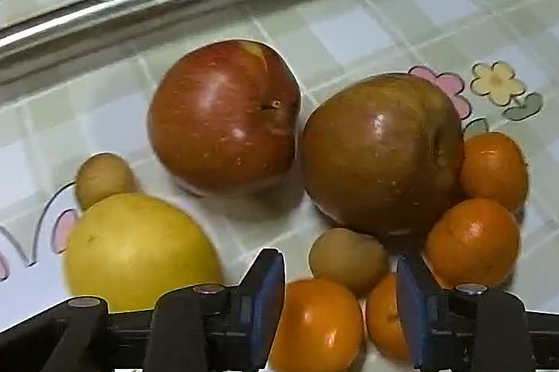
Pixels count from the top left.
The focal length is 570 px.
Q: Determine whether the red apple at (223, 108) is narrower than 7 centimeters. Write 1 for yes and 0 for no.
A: 1
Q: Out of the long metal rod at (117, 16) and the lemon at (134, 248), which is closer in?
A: Looks like the lemon.
